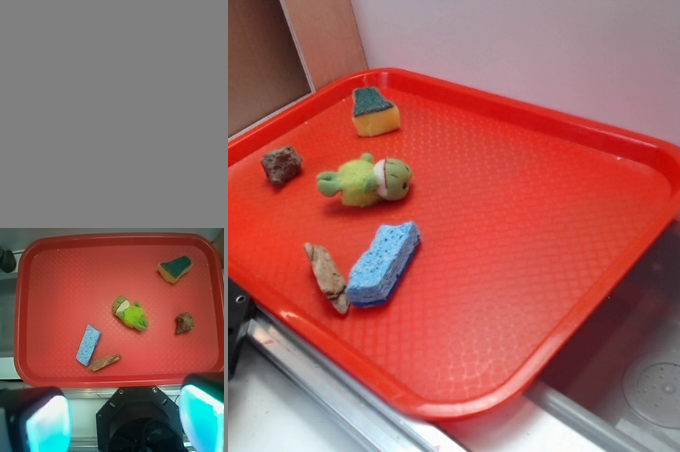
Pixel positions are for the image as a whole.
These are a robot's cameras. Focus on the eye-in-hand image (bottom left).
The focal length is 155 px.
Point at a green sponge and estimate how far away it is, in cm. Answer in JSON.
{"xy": [176, 268], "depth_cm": 27.8}
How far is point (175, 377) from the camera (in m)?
0.28
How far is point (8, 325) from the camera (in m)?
0.29
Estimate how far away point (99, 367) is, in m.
0.27
